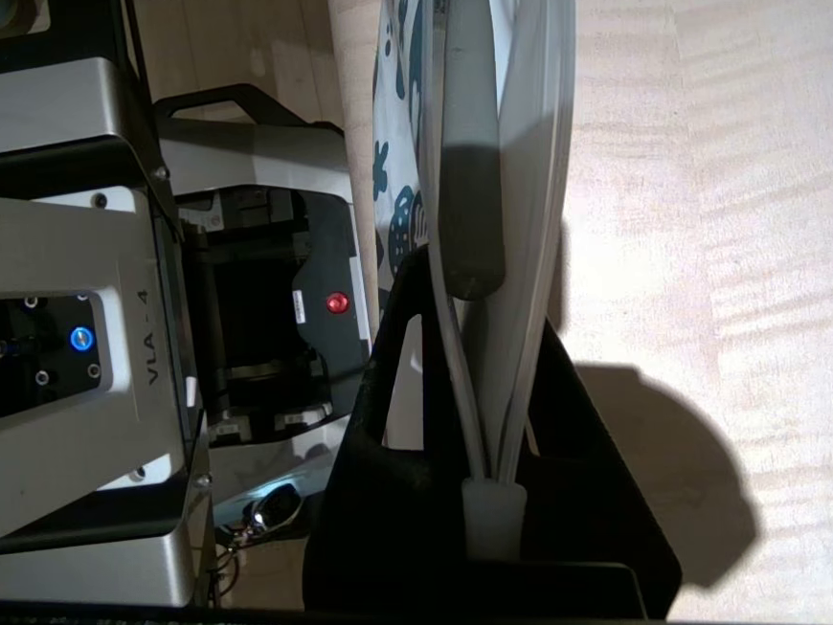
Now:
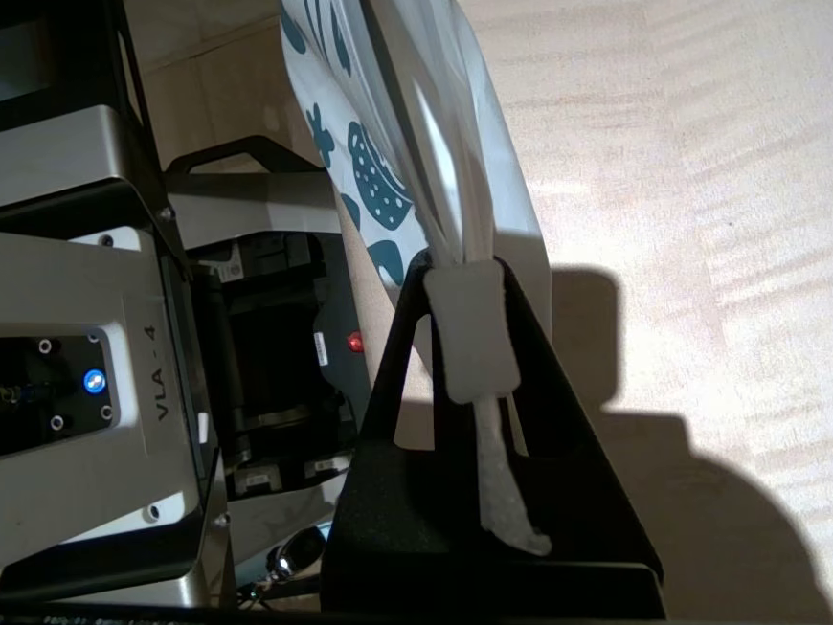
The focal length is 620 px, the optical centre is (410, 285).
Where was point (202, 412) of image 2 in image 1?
[190, 375]
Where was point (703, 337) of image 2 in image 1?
[699, 365]
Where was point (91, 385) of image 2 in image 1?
[78, 342]
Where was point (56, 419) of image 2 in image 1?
[42, 374]
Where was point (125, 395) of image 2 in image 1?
[119, 360]
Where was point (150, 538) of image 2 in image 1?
[136, 496]
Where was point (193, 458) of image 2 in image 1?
[180, 421]
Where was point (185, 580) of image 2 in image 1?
[169, 538]
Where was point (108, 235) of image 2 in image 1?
[101, 194]
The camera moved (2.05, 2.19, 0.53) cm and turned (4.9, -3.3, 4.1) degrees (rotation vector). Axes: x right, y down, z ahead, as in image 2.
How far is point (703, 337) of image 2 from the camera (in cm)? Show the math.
In image 1: (699, 365)
Lens distortion: small
Without the rotation = (699, 365) rotated by (-4.9, 3.3, -4.1) degrees = (755, 400)
Shift in y = 400 - 337 = 63 px
Pixels from centre = 400 - 285 = 115 px
Depth = (focal length · move down - pixels from centre · move ahead) / shift = (620 · 2.19 - 115 · 0.53) / 63 = (1357.8 - 60.95) / 63 = 1296.85 / 63 = 20.6 cm
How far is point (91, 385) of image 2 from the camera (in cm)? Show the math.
In image 1: (78, 342)
Lens distortion: small
Without the rotation = (78, 342) rotated by (-4.9, 3.3, -4.1) degrees = (125, 416)
Shift in x = 125 - 91 = 34 px
Pixels from centre = 125 - 410 = -285 px
Depth = (focal length · move right - pixels from centre · move ahead) / shift = (620 · 2.05 - (-285) · 0.53) / 34 = (1271 - (-151.05)) / 34 = 1422.05 / 34 = 41.8 cm
